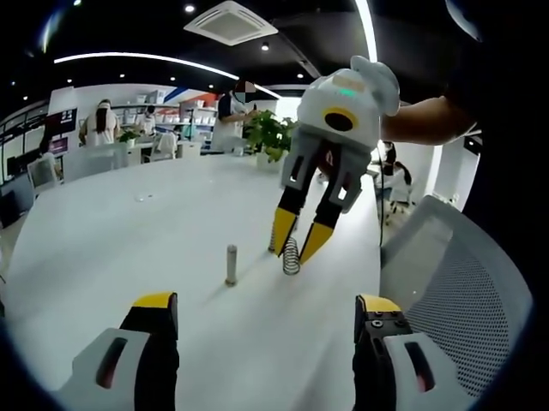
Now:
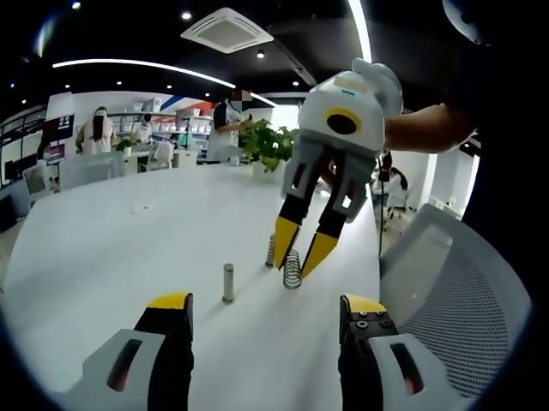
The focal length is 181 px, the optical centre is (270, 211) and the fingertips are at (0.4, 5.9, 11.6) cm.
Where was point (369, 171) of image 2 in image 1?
[364, 165]
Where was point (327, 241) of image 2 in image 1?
[323, 230]
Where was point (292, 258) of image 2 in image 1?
[291, 245]
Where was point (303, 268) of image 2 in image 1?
[301, 255]
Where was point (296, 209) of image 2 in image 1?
[294, 200]
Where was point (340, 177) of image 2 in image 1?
[337, 170]
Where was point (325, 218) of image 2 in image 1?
[322, 209]
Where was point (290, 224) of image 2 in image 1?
[288, 214]
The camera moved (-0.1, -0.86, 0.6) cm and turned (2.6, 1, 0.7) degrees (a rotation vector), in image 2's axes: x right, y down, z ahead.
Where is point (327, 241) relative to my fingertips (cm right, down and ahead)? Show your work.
Match in image 1: (323, 230)
Lens distortion: too large to triangulate
Depth by eye ≈ 15.4 cm
Right of the camera ≈ 5.0 cm
Down from the camera ≈ 2.6 cm
Offset = (right, down, depth) − fingertips = (5.0, 2.6, 15.4) − (0.4, 5.9, 11.6) = (4.6, -3.3, 3.8) cm
Is that point where the fingertips would close? no
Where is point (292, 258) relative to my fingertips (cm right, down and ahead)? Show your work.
Match in image 1: (291, 245)
Lens distortion: small
With the camera's turn undone = (291, 245) rotated by (-2.6, -1, -0.7) degrees = (288, 253)
Parallax in y = 253 − 258 = -5 px, too small to triangulate
Depth by eye ≈ 17.2 cm
Right of the camera = (x − centre x) × depth / focal length = (292 − 270) × 17.2 / 181 = 2.1 cm
Down from the camera = (y − centre y) × depth / focal length = (258 − 211) × 17.2 / 181 = 4.5 cm
Offset = (right, down, depth) − fingertips = (2.1, 4.5, 17.2) − (0.4, 5.9, 11.6) = (1.7, -1.4, 5.6) cm
Is that point where the fingertips would close? no
